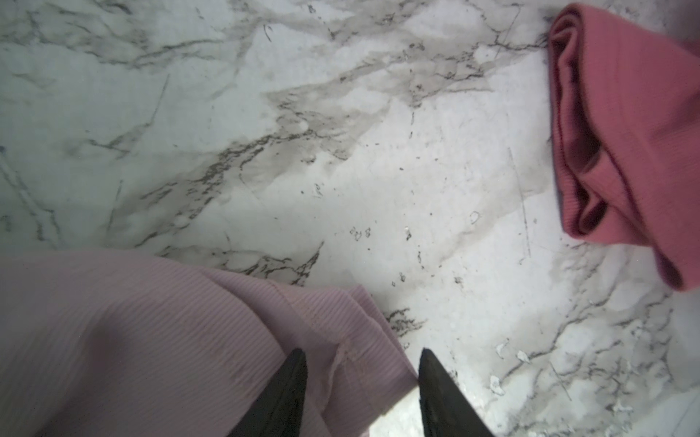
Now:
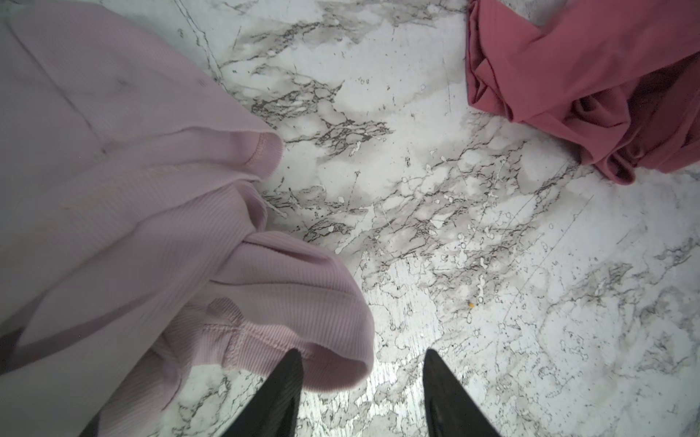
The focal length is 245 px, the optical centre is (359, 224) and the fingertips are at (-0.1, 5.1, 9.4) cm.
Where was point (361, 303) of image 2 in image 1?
out of view
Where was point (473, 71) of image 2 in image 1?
[574, 170]
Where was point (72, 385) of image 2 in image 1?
out of view
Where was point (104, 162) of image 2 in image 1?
out of view
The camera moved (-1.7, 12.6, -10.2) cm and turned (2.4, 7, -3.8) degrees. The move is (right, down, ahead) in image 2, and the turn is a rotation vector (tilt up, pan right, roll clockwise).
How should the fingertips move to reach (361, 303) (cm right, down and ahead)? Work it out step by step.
Match in image 1: out of view, so can't triangulate
Estimated depth: about 11.6 cm
Right of the camera: about 0.1 cm
Down from the camera: about 3.5 cm
Offset = (right, down, depth) - fingertips = (0.1, 3.5, 11.6) - (-0.1, 5.1, 9.4) = (0.2, -1.6, 2.2) cm
Is that point where the fingertips would close? no
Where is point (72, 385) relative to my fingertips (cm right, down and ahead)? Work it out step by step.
Match in image 1: out of view, so can't triangulate
Estimated depth: about 8.9 cm
Right of the camera: about -10.5 cm
Down from the camera: about 5.5 cm
Offset = (right, down, depth) - fingertips = (-10.5, 5.5, 8.9) - (-0.1, 5.1, 9.4) = (-10.4, 0.4, -0.5) cm
Is that point where the fingertips would close? no
